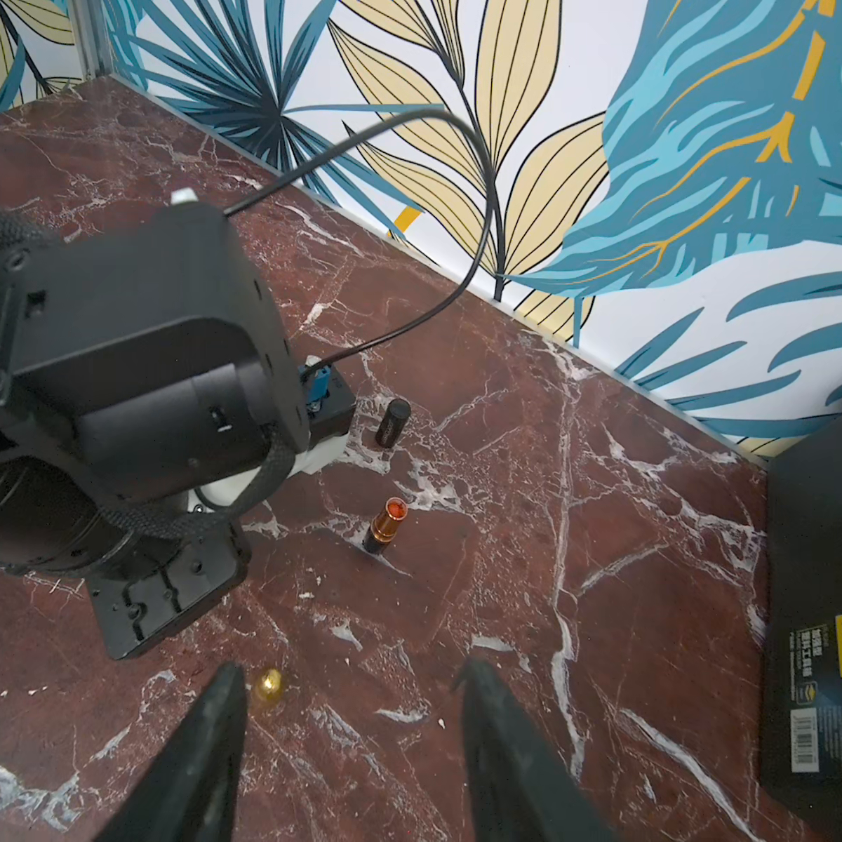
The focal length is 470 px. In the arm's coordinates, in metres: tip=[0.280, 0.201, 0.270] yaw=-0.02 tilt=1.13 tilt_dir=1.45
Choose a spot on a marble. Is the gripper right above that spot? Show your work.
Marble: at (575, 559)
Spot straight below the gripper: (260, 763)
Error right in the image ≈ 0.257 m
Error up in the image ≈ 0.145 m
Image right, in the arm's axes = (cos(yaw), sin(yaw)) = (cos(-0.02), sin(-0.02)) = (1.000, -0.020)
Image up, in the arm's axes = (-sin(yaw), cos(yaw)) = (0.020, 1.000)
Move = error right × image right + error up × image up = 0.257 × (1.000, -0.020) + 0.145 × (0.020, 1.000) = (0.260, 0.140) m
Goal = tip + move = (0.280, 0.201) + (0.260, 0.140) = (0.540, 0.341) m
Length of the move = √(0.260² + 0.140²) = 0.295 m
Lined up (within 0.02 m)? 0.295 ≥ 0.02, so no
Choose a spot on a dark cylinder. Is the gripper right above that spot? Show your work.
Dark cylinder: at (397, 410)
Spot straight below the gripper: (260, 763)
Error right in the image ≈ 0.082 m
Error up in the image ≈ 0.233 m
Image right, in the arm's axes = (cos(yaw), sin(yaw)) = (cos(-0.02), sin(-0.02)) = (1.000, -0.020)
Image up, in the arm's axes = (-sin(yaw), cos(yaw)) = (0.020, 1.000)
Move = error right × image right + error up × image up = 0.082 × (1.000, -0.020) + 0.233 × (0.020, 1.000) = (0.087, 0.231) m
Goal = tip + move = (0.280, 0.201) + (0.087, 0.231) = (0.367, 0.432) m
Length of the move = √(0.087² + 0.231²) = 0.247 m
Lined up (within 0.02 m)? 0.247 ≥ 0.02, so no
